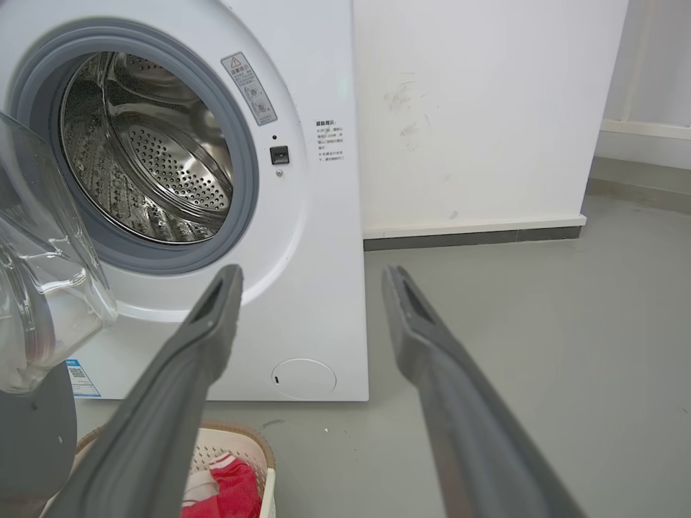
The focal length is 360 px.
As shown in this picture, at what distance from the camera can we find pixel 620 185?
1327 millimetres

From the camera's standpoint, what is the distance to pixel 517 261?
106.2 centimetres

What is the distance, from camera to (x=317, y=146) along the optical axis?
1.354 feet

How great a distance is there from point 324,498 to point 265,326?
0.280 metres

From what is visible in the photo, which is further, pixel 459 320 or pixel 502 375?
pixel 459 320

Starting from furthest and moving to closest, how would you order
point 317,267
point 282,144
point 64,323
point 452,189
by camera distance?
point 452,189, point 317,267, point 282,144, point 64,323

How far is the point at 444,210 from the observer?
3.567 feet

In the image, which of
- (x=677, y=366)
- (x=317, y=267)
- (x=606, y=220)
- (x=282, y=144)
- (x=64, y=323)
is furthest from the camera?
(x=606, y=220)

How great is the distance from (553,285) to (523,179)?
0.993 feet

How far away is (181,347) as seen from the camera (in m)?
0.082

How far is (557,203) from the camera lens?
108.2 centimetres

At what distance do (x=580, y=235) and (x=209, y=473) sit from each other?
1.181 m

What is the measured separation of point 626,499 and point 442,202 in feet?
2.466

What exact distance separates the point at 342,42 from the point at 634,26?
4.308ft

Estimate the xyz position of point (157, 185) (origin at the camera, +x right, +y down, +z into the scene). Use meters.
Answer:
(-0.461, -0.179, 0.827)

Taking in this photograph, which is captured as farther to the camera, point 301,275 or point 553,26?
point 553,26

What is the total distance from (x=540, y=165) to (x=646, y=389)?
593 mm

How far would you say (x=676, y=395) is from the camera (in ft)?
2.208

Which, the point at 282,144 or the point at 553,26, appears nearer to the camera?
the point at 282,144

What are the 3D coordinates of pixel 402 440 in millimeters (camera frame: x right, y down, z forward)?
(96, 311, 623)

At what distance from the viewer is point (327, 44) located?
1.180 feet

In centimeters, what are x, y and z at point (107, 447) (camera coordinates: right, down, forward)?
(-4.2, 3.3, 5.8)

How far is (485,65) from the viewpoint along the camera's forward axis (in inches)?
34.96
